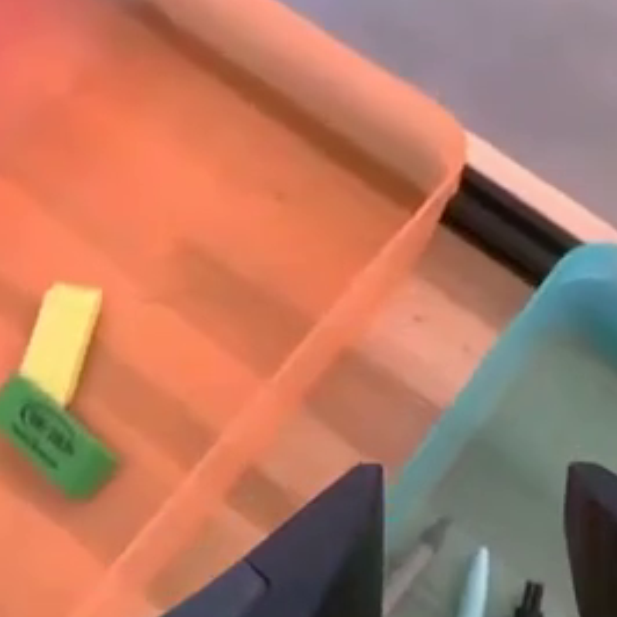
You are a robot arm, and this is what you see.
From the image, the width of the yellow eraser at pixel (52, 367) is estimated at 2.2 cm.
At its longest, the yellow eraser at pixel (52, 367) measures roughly 4.4 cm.
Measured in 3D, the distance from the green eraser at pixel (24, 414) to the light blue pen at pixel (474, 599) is 17.5 cm.
